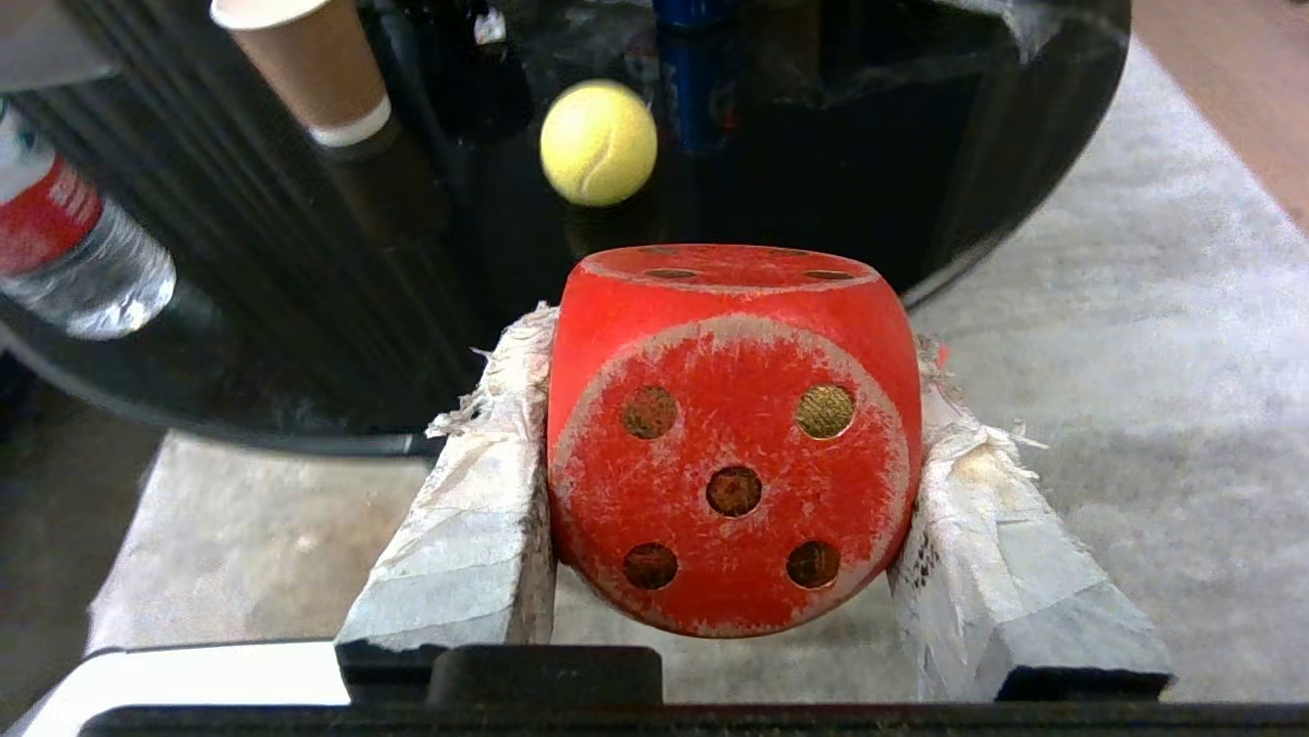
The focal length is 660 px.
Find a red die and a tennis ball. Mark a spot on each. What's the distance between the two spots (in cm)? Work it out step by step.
Red die: pixel (733, 438), depth ≈ 9.1 cm
Tennis ball: pixel (597, 131), depth ≈ 34.6 cm
Gap across the image ≈ 14.3 cm
Depth gap = 34.6 - 9.1 = 25.5 cm
Total distance = sqrt(gap across the image^2 + depth gap^2) = sqrt(14.3^2 + 25.5^2) = 29.2 cm
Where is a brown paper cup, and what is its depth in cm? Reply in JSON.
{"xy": [302, 39], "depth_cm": 39.0}
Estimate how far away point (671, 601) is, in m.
0.099
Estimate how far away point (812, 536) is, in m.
0.095
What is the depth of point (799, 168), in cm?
39.9
